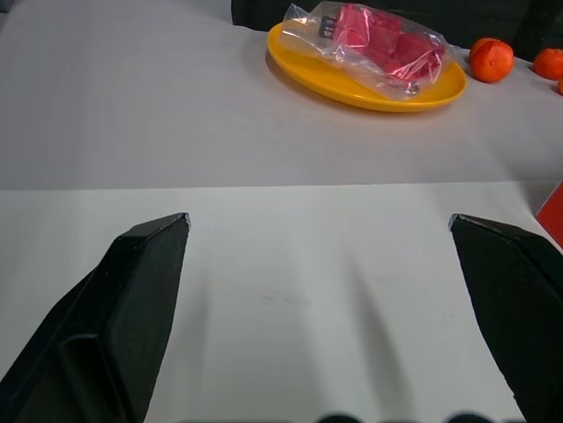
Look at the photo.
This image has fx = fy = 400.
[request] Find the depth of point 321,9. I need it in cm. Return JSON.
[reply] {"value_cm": 35}
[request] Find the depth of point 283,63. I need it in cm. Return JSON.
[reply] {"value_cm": 32}
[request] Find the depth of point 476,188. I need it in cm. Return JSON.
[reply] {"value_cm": 25}
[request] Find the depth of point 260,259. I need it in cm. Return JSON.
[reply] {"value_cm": 19}
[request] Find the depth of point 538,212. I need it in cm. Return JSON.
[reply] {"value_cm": 22}
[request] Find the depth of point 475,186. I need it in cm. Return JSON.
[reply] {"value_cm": 26}
